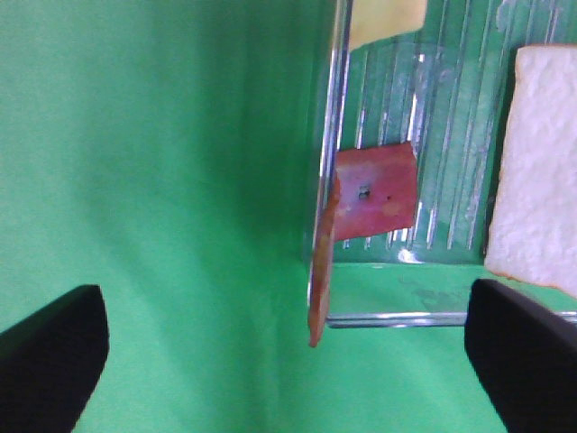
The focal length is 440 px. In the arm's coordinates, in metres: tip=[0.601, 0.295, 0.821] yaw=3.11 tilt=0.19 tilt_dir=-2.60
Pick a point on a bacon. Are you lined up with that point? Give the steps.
Bacon: at (370, 193)
Spot straight below the gripper: (251, 213)
Error right in the image ~ 0.056 m
Error up in the image ~ 0.010 m
Image right, in the arm's axes = (cos(yaw), sin(yaw)) = (cos(3.11), sin(3.11)) = (-1.000, 0.032)
Image up, in the arm's axes = (-sin(yaw), cos(yaw)) = (-0.032, -1.000)
Move = error right * image right + error up * image up = 0.056 * (-1.000, 0.032) + 0.010 * (-0.032, -1.000) = (-0.056, -0.008) m
New position = tip + move = (0.601, 0.295) + (-0.056, -0.008) = (0.545, 0.287) m
Length of the move = sqrt((-0.056)**2 + (-0.008)**2) = 0.057 m
Lined up (within 0.02 m)? 0.057 >= 0.02, so no
